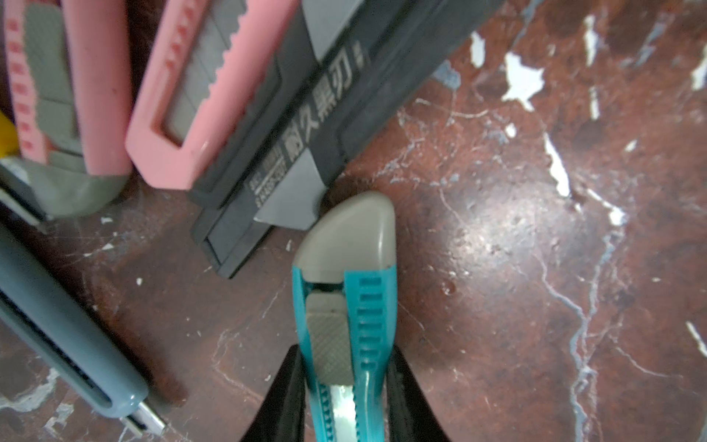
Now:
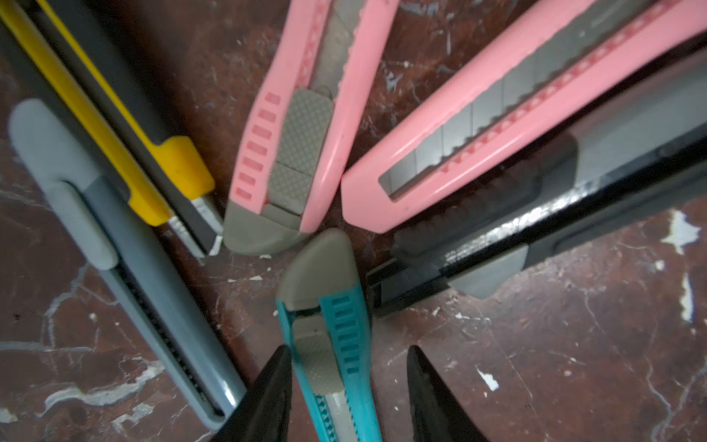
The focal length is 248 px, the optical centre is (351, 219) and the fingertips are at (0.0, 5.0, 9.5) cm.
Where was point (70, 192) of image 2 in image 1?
out of view
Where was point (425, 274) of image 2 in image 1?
[245, 213]
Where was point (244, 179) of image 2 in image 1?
[22, 128]
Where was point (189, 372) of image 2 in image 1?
[69, 359]
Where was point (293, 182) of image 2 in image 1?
[59, 116]
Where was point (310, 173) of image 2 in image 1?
[68, 100]
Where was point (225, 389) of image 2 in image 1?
[113, 374]
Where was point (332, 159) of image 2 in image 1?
[86, 78]
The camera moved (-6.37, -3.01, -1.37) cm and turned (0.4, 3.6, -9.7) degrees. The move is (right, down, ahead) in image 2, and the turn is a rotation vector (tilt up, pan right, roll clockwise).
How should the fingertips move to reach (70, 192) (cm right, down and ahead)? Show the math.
Same point in image 1: out of view, so can't triangulate
Depth: about 8.9 cm
Right of the camera = (x - centre x) * depth / focal length = (70 - 351) * 8.9 / 248 = -10.1 cm
Down from the camera = (y - centre y) * depth / focal length = (192 - 219) * 8.9 / 248 = -1.0 cm
Offset = (right, down, depth) - fingertips = (-10.1, -1.0, 8.9) - (0.0, 5.0, 9.5) = (-10.1, -6.0, -0.6) cm
Between the fingers? no
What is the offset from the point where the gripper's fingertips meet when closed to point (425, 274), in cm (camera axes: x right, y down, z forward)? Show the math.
Same point in image 1: (245, 213)
Lens distortion: small
Corrected for the turn = (245, 213) rotated by (-0.4, -3.6, 9.7) degrees = (229, 195)
Shift in x = 229 - 425 = -196 px
Pixels from centre = 229 - 351 = -122 px
Depth = (focal length * move right - pixels from centre * move ahead) / shift = (248 * (-6.37) - (-122) * (-1.37)) / (-196) = (-1579.76 - 167.14) / (-196) = -1746.9 / (-196) = 8.9 cm
Right of the camera: about 2.7 cm
Down from the camera: about 1.8 cm
Offset = (right, down, depth) - fingertips = (2.7, 1.8, 8.9) - (0.0, 5.0, 9.5) = (2.7, -3.2, -0.6) cm
Between the fingers? no
